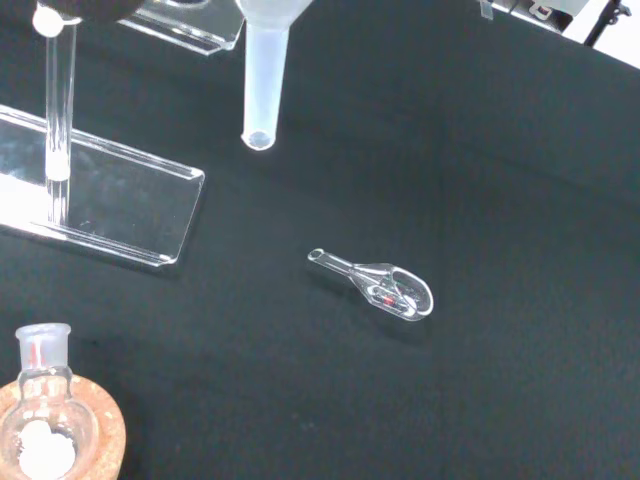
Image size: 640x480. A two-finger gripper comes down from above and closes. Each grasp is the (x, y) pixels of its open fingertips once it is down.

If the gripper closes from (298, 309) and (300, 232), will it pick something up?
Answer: No

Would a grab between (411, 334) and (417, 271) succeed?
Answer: Yes

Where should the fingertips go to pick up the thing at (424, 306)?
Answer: [[407, 337], [418, 268]]

